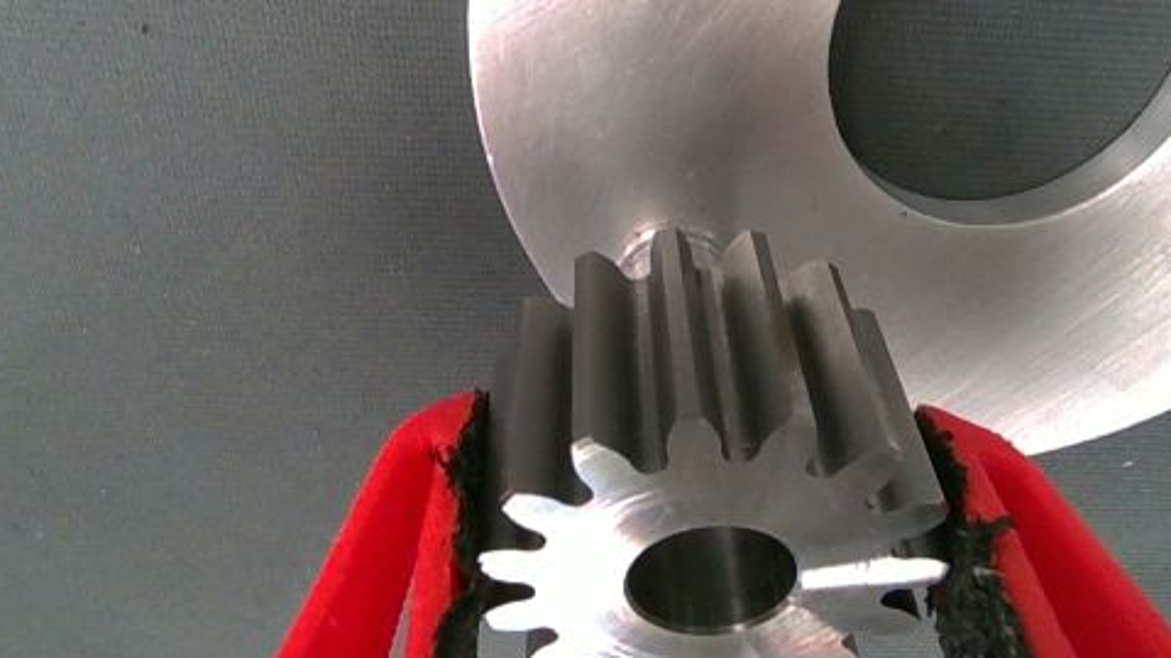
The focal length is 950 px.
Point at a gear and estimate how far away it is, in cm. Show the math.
Pixel: (722, 495)
Opposite edges: (496, 461), (929, 468)
Size in the image = √((929 − 496)² + (468 − 461)²) = 433 px
True size ≈ 3.7 cm
Depth = focal length × true size ÷ size in the image = 950 × 3.7 ÷ 433 = 8.1 cm
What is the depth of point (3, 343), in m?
0.133
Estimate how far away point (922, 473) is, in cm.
8.0
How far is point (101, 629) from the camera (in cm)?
16.1
